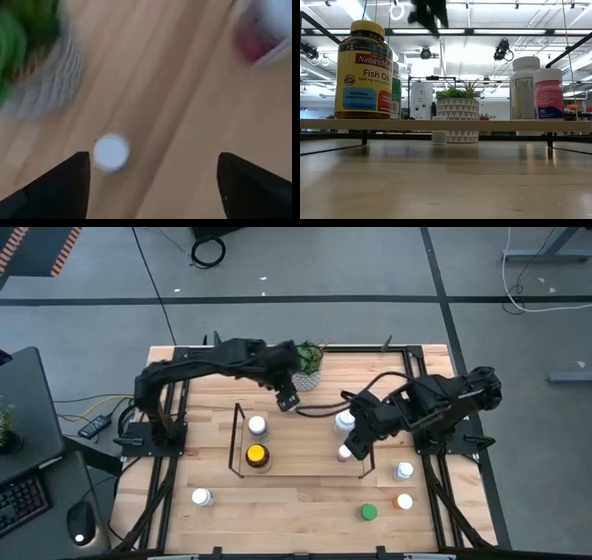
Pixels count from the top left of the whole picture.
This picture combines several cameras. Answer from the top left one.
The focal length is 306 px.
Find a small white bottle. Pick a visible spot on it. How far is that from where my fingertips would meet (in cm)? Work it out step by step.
Where the fingertips would meet: pixel (160, 169), depth ≈ 11.0 cm
Small white bottle: pixel (110, 151), depth ≈ 29.4 cm
Forward = object depth - fingertip depth = 29.4 - 11.0 = 18.4 cm
Right of the fingertips ≈ -3.1 cm
Down from the fingertips ≈ 1.5 cm
Distance = sqrt(forward^2 + right^2 + down^2) = sqrt(18.4^2 + (-3.1)^2 + 1.5^2) = 18.7 cm
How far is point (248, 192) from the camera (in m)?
0.09
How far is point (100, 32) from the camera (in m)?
0.38
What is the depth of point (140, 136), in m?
0.36
